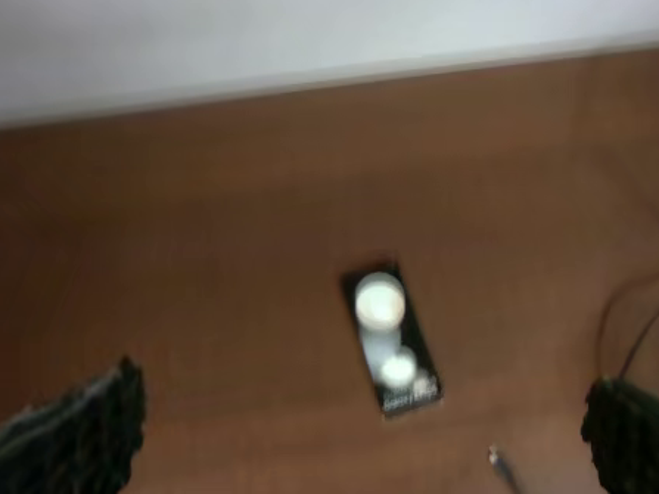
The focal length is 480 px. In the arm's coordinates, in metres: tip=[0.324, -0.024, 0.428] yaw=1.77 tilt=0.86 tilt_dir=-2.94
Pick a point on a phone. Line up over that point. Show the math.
Phone: at (389, 341)
Spot straight below the gripper: (372, 427)
Gap right in the image ≈ 0.019 m
Gap up in the image ≈ 0.089 m
Image right, in the arm's axes = (cos(yaw), sin(yaw)) = (cos(1.77), sin(1.77)) = (-0.198, 0.980)
Image up, in the arm's axes = (-sin(yaw), cos(yaw)) = (-0.980, -0.198)
Move = gap right × image right + gap up × image up = 0.019 × (-0.198, 0.980) + 0.089 × (-0.980, -0.198) = (-0.091, 0.001) m
New position = tip + move = (0.324, -0.024) + (-0.091, 0.001) = (0.233, -0.023) m
Distance to move = √((-0.091)² + 0.001²) = 0.091 m
Lined up already (within 0.02 m)? 0.091 ≥ 0.02, so no
